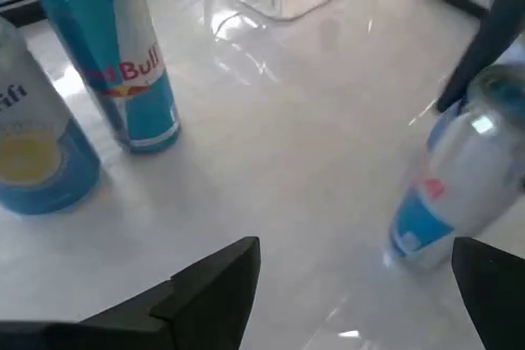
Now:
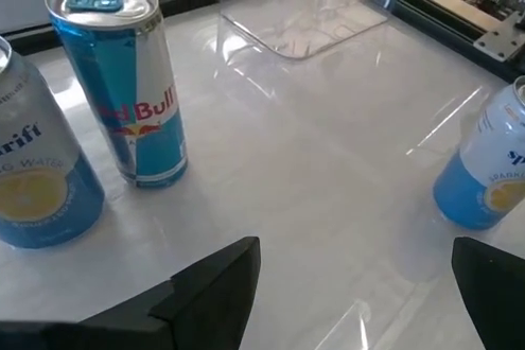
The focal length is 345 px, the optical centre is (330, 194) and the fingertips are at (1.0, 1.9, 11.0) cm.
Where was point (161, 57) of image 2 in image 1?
[140, 11]
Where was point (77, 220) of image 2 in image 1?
[74, 185]
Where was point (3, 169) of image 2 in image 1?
out of view
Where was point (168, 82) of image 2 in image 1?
[150, 38]
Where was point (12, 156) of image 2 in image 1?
[1, 117]
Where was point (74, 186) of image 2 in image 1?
[68, 150]
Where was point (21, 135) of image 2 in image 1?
[7, 95]
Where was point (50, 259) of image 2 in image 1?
[49, 226]
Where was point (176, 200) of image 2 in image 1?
[170, 166]
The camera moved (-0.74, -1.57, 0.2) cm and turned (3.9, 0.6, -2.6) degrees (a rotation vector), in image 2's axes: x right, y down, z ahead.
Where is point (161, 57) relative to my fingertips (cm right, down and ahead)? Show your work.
Same point in image 1: (140, 11)
Lens distortion: small
Without the rotation = (140, 11) rotated by (-3.9, -0.6, 2.6) degrees = (150, 31)
Shift in y = 31 - 57 = -26 px
Pixels from centre = 31 - 194 = -163 px
Depth = (focal length · move down - pixels from centre · move ahead) / shift = (345 · (-1.57) - (-163) · 0.2) / (-26) = (-541.65 - (-32.6)) / (-26) = -509.05 / (-26) = 19.6 cm
Right of the camera = (x - centre x) · depth / focal length = (161 - 330) · 19.6 / 345 = -9.6 cm
Down from the camera = (y - centre y) · depth / focal length = (57 - 194) · 19.6 / 345 = -7.8 cm
Offset = (right, down, depth) - fingertips = (-9.6, -7.8, 19.6) - (1.0, 1.9, 11.0) = (-10.6, -9.7, 8.6) cm
Would the fingertips close on that exact spot? no
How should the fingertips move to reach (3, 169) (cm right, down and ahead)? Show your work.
Same point in image 1: out of view, so can't triangulate
Depth by eye ≈ 16.9 cm
Right of the camera ≈ -16.2 cm
Down from the camera ≈ -1.2 cm
Offset = (right, down, depth) - fingertips = (-16.2, -1.2, 16.9) - (1.0, 1.9, 11.0) = (-17.2, -3.1, 5.9) cm
Would the fingertips close on that exact spot? no
